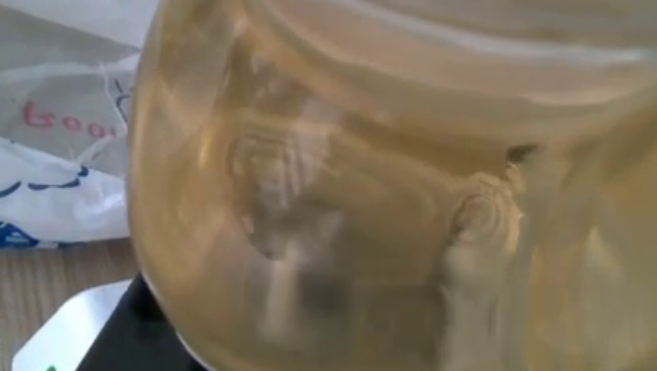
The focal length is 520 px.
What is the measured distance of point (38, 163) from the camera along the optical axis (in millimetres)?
181

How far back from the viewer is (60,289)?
0.714 ft

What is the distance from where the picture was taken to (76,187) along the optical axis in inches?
7.47

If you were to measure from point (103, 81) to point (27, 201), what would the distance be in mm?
159

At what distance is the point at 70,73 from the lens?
307mm

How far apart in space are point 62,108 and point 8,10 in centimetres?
6.6

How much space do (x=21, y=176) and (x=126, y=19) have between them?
0.189 metres

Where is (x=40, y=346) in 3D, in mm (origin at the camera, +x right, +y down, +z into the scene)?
(-99, 55, 174)

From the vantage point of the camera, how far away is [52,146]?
0.267 m

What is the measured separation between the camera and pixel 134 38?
340mm

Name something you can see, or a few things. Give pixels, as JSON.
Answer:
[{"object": "bottle", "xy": [456, 206]}]

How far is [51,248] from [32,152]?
0.060 meters

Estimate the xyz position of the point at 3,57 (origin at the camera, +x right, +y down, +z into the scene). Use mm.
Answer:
(-181, -71, 282)

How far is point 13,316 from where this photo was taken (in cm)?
19.9

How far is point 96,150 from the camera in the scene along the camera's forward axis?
0.284m
